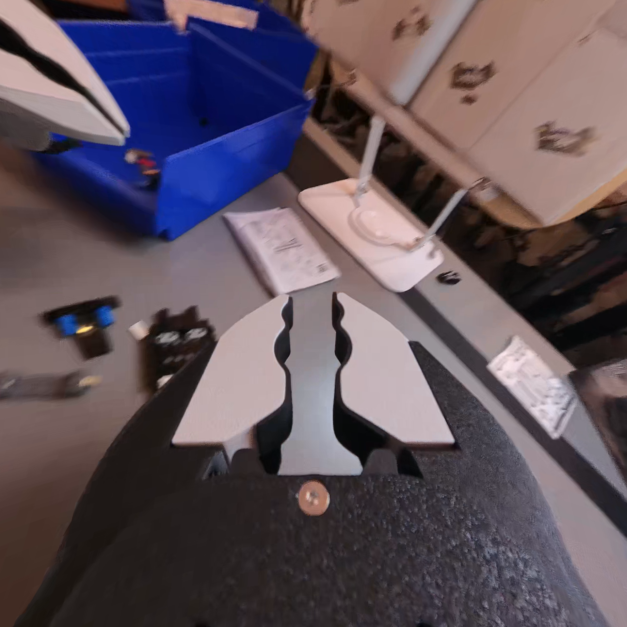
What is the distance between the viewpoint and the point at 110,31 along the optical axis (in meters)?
0.302

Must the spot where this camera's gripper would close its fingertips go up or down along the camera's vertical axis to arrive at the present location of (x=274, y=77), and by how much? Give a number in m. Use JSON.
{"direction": "up", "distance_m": 0.329}

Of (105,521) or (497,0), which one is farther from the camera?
(497,0)

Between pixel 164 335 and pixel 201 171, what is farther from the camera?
pixel 201 171

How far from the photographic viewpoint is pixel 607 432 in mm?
338

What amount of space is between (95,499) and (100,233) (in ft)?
0.997

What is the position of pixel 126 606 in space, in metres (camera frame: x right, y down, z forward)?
(-0.027, 0.042, 0.038)

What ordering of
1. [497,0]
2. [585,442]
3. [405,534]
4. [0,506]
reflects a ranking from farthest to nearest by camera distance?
[585,442] → [497,0] → [0,506] → [405,534]

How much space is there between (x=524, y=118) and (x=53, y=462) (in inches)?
17.19

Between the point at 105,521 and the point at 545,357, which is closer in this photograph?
the point at 105,521

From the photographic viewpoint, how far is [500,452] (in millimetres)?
61

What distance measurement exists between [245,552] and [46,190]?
395mm

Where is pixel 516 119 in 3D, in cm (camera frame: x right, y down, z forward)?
(17.2, -16.5, 22.3)

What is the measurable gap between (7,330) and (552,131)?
0.456 metres

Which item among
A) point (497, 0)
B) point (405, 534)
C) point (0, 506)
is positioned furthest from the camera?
point (497, 0)

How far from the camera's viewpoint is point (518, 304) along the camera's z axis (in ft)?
1.553

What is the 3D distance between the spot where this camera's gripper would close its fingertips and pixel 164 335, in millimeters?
160

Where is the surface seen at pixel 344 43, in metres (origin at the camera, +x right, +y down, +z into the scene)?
(0.035, -0.305, 0.298)

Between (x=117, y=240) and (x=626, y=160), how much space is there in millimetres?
444

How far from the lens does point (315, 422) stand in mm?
239

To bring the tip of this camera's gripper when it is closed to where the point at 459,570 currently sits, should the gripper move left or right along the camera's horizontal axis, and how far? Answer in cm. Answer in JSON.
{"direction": "right", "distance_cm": 2.3}

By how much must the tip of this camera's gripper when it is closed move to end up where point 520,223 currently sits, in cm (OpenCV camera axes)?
(20.2, -7.9, 11.1)

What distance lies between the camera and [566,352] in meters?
1.625

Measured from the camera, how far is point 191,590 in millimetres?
39

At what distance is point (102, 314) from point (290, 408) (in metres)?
0.226

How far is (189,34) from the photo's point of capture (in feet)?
1.241

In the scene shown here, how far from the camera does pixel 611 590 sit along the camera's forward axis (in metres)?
0.245
